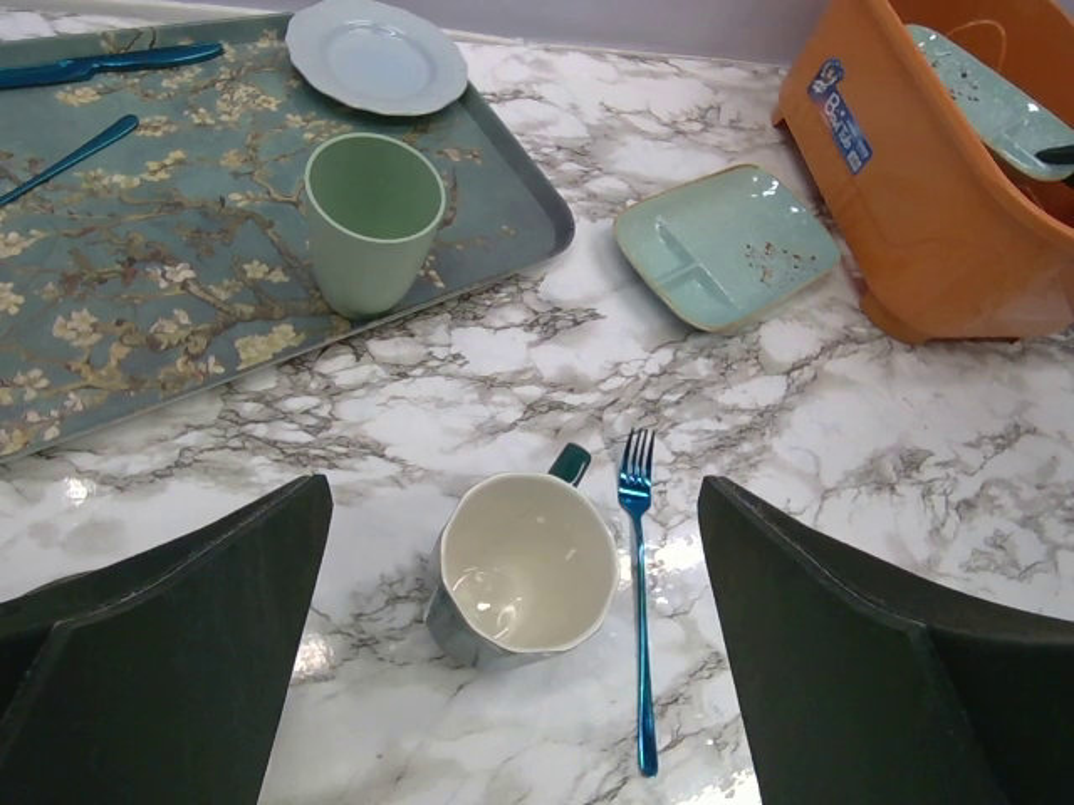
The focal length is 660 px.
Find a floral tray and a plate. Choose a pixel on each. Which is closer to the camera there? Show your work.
Floral tray: pixel (155, 267), depth ≈ 42.2 cm
Plate: pixel (375, 57), depth ≈ 56.4 cm
Depths: 42.2 < 56.4
Closer to the camera: floral tray
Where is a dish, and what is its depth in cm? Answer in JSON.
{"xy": [1016, 126], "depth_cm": 61.4}
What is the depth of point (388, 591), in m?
0.38
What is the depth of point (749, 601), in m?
0.12
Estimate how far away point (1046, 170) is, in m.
0.57
